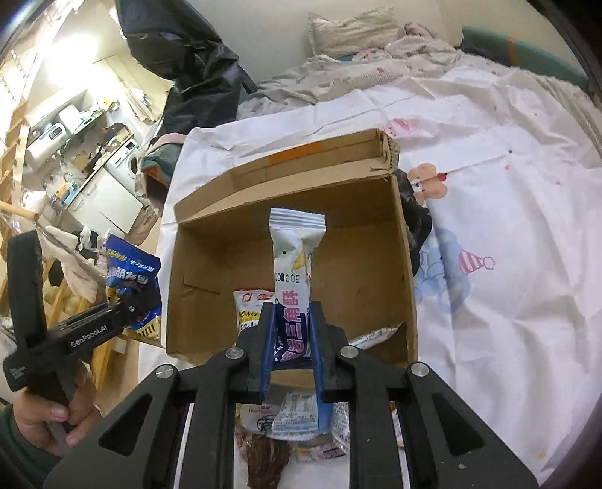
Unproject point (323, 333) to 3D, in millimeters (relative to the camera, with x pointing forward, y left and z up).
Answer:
(90, -13, -34)

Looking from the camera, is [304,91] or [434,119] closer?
[434,119]

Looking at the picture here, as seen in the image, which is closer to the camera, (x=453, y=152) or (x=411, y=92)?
(x=453, y=152)

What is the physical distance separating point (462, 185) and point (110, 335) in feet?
1.51

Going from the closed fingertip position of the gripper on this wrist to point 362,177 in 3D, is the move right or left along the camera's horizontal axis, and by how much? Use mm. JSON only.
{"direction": "right", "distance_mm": 62}

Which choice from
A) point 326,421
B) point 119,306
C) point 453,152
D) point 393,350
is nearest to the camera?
point 119,306

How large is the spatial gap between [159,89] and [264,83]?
2.73 meters

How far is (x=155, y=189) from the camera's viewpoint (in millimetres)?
562

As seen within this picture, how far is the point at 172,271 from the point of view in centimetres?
27.3

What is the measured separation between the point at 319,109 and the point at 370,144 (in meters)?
0.45

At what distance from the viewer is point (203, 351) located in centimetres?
28.7

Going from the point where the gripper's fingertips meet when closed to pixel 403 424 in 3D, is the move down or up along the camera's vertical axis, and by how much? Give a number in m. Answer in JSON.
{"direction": "down", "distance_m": 0.021}

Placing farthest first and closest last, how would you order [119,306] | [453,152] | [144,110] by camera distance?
1. [144,110]
2. [453,152]
3. [119,306]

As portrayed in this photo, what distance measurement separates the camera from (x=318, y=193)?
8.74 inches

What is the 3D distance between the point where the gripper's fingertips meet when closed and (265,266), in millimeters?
204

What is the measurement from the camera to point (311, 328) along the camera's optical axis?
96 millimetres

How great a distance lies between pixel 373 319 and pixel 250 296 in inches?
6.14

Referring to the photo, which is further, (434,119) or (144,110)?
(144,110)

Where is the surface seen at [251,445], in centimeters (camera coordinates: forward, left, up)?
(19.2, 4.5, -22.3)

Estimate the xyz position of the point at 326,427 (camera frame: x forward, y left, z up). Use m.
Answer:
(0.168, -0.032, -0.166)

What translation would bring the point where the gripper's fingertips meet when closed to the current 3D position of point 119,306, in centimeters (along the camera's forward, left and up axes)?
(1.5, 13.9, -0.8)

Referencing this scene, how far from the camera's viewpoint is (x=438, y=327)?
215 millimetres

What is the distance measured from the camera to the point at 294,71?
3.290 ft

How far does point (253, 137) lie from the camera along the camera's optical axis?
612 mm

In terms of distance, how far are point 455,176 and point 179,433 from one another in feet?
1.42

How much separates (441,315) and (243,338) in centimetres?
23.7

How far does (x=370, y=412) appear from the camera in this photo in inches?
1.96
